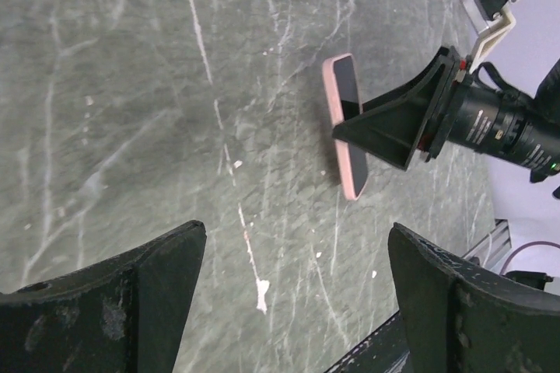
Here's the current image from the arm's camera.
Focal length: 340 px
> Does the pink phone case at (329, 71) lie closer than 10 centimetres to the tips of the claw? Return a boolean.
false
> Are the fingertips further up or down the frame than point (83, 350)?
up
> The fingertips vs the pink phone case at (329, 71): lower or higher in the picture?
lower
